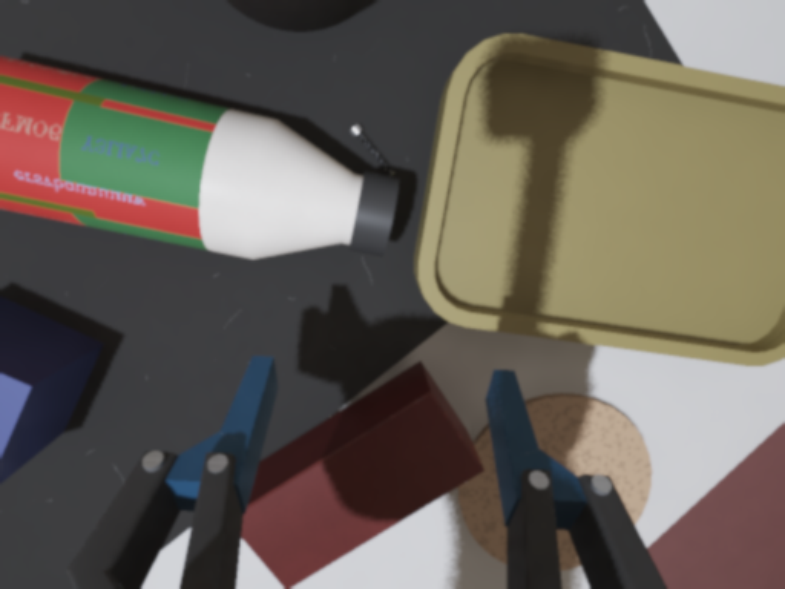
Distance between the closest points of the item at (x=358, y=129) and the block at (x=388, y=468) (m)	0.083
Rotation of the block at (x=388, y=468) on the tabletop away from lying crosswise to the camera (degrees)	33
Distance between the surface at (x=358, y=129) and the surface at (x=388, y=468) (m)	0.137
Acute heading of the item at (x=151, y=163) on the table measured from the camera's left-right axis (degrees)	12
